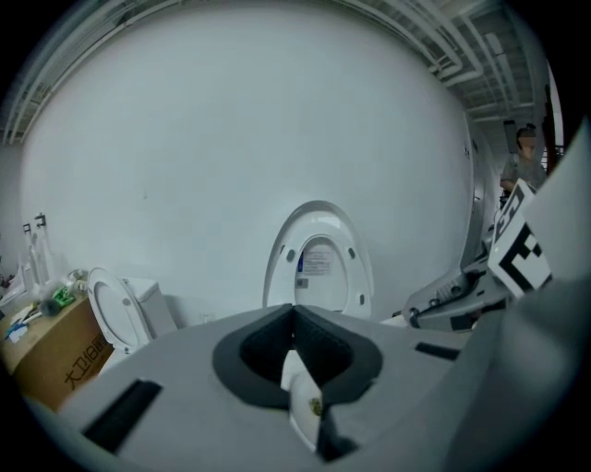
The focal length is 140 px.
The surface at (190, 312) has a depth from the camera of 545 mm.
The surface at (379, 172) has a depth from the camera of 584 mm.
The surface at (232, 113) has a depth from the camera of 405 mm.
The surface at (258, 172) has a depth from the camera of 480 mm.
